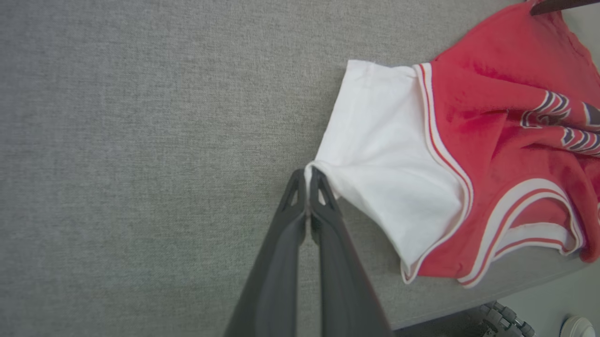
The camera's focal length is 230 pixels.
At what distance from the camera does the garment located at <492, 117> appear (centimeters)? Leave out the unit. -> 17.2
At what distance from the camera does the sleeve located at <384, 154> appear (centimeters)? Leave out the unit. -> 14.6
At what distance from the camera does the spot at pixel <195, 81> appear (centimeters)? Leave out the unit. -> 13.2
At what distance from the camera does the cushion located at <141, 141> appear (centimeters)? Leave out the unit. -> 12.1
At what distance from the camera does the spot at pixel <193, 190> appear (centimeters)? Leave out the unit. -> 12.6
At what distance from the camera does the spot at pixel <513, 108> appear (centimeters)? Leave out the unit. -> 17.4
